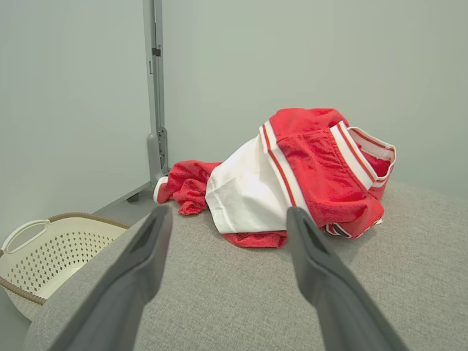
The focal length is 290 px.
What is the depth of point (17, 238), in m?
0.619
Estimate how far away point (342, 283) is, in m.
0.073
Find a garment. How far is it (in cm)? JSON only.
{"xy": [313, 164], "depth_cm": 27.4}
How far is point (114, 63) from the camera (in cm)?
73.5
